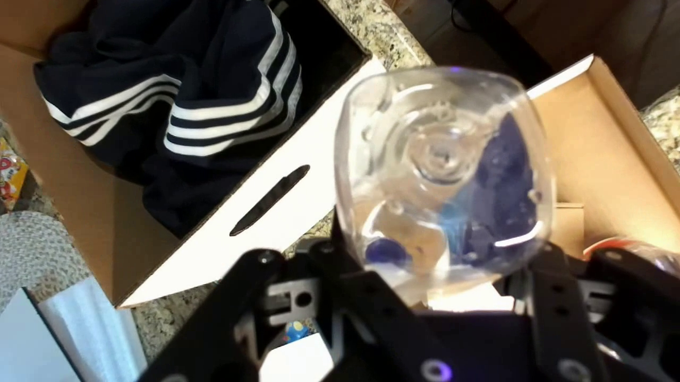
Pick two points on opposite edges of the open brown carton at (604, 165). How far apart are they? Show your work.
Real size ≈ 21.1 cm
Endpoints: (552, 76), (651, 244)
Apparent size = sqrt((651 - 552)^2 + (244 - 76)^2) = 195 px
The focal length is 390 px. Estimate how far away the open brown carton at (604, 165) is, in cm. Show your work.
Depth = focal length * real size / apparent size = 390 * 21.1 / 195 = 42.2 cm
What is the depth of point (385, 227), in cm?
12.6
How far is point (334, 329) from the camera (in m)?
0.110
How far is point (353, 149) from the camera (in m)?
0.130
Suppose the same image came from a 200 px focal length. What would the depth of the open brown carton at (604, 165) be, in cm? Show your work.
Depth = focal length * real size / apparent size = 200 * 21.1 / 195 = 21.6 cm
